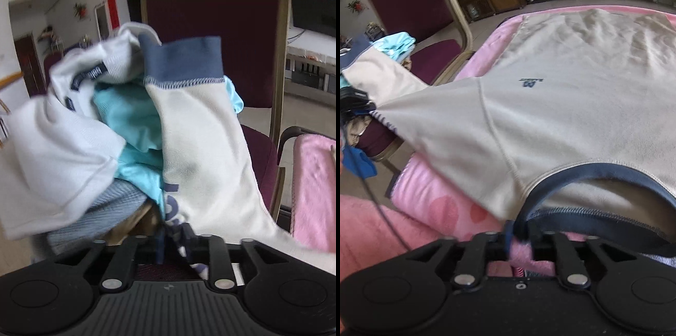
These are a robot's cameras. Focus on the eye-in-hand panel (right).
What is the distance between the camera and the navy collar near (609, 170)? It's 13.0 centimeters away.
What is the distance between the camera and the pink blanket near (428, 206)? It's 22.2 centimeters away.
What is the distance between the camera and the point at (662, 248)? It's 9.7 centimeters away.
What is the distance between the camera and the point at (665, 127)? It's 15.1 centimeters away.
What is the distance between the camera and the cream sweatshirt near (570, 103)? It's 21.2 centimeters away.
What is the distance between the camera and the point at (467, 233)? It's 18.5 centimeters away.
